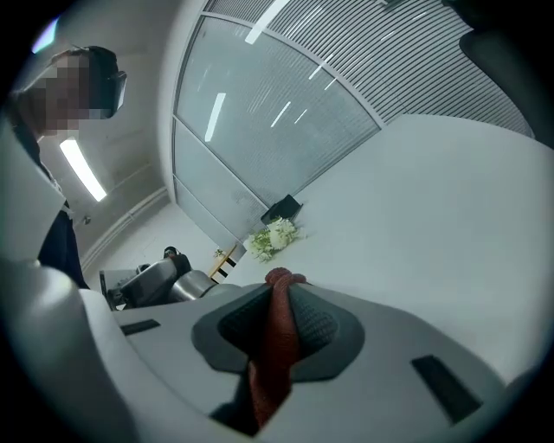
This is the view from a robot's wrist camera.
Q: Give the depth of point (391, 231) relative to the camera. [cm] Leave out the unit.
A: 13.6
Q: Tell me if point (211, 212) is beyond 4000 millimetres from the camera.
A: no
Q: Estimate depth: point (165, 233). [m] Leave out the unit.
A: 2.232
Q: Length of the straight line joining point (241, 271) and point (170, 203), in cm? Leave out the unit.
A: 317.9
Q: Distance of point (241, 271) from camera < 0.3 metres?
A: no
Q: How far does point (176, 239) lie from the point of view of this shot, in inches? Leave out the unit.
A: 90.4
